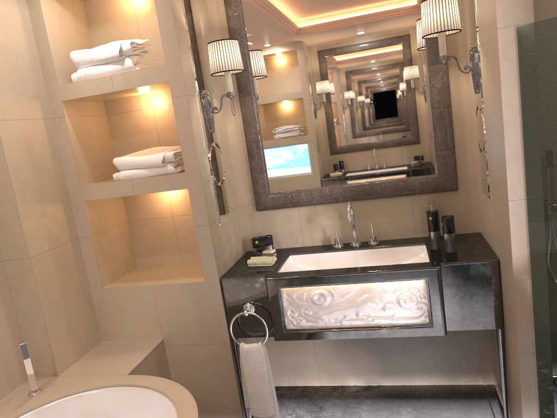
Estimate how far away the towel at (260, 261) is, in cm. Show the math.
Edges: (247, 261), (276, 260)
Physical size ≈ 16.0 cm
Apparent size = sqrt((276 - 247)^2 + (261 - 260)^2) = 29 px
Focal length ≈ 480 px
Depth = focal length * physical size / apparent size = 480 * 16.0 / 29 = 264.8 cm
